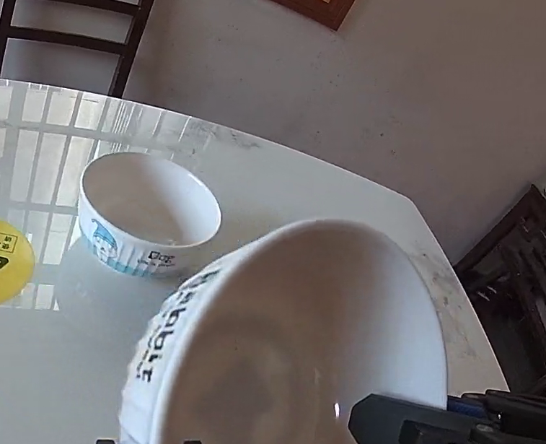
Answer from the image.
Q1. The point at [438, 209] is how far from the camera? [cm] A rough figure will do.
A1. 193 centimeters

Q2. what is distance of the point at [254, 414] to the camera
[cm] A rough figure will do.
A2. 15 centimeters

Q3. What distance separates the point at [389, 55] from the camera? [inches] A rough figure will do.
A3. 52 inches

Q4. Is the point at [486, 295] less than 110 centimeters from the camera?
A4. no

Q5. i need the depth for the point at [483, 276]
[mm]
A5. 2115 millimeters

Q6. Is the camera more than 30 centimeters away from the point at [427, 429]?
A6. no

